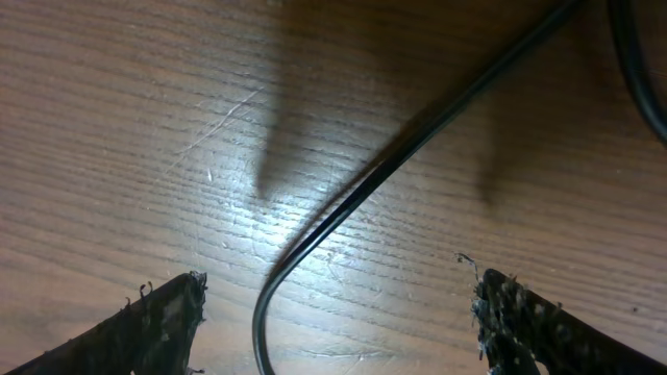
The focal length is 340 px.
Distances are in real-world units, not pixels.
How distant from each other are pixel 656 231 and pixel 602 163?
0.034 m

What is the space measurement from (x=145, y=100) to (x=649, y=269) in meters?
0.186

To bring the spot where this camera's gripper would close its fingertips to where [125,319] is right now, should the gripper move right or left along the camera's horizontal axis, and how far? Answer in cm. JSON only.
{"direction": "left", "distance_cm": 4.3}

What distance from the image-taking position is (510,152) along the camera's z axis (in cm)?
10.8

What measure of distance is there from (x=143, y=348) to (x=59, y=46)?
98 mm

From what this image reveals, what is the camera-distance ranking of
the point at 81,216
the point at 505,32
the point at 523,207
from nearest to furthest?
the point at 505,32 → the point at 523,207 → the point at 81,216

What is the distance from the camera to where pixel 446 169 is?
112mm

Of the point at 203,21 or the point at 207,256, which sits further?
the point at 207,256

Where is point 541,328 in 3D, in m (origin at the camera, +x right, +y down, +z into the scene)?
(0.042, 0.029, 0.067)

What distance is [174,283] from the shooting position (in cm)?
8.7

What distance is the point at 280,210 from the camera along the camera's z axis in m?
0.125

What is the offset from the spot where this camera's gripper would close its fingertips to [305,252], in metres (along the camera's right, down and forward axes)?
(-0.009, -0.009, 0.036)

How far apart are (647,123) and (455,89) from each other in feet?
0.188

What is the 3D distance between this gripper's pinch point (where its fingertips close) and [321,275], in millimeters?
42

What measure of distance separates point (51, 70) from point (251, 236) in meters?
0.087

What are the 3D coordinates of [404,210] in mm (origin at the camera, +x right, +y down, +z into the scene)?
(27, 9, 120)

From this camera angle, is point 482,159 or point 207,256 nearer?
point 482,159

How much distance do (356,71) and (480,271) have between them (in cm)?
8.7

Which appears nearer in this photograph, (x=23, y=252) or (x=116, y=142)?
(x=116, y=142)

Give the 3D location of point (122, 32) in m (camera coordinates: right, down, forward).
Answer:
(-0.064, -0.047, 0.103)

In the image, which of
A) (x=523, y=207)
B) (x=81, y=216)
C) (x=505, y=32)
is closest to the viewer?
(x=505, y=32)

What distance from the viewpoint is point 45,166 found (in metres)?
0.127

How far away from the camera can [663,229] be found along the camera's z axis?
113 mm

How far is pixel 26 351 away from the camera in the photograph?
0.178 metres

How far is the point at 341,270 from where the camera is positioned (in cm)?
13.4

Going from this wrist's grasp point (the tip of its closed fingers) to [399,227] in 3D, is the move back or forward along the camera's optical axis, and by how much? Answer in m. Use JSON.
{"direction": "forward", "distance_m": 0.029}

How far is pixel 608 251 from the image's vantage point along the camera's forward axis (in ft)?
0.391
